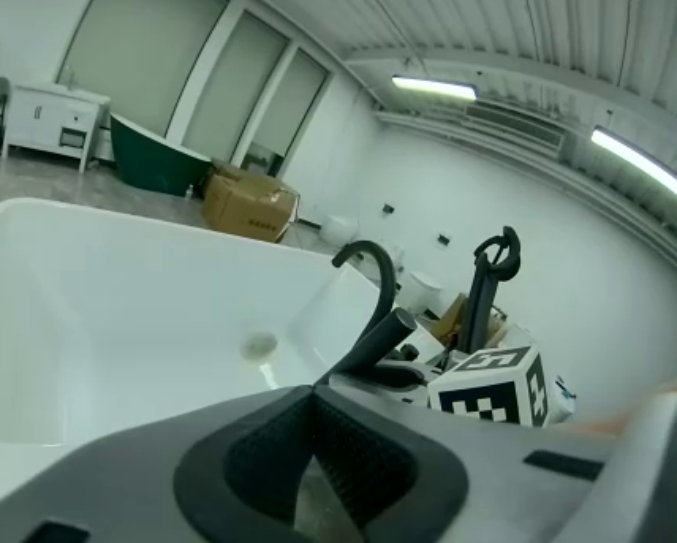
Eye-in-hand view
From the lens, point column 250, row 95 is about 2.80 m away.
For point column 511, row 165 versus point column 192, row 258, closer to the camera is point column 192, row 258.
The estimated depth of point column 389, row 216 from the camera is 4.09 m.
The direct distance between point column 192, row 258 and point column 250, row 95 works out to 3.28 m.
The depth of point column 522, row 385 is 0.13 m.
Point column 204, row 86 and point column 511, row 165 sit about 4.25 m from each other.
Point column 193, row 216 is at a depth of 2.18 m.
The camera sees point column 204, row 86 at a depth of 2.34 m.
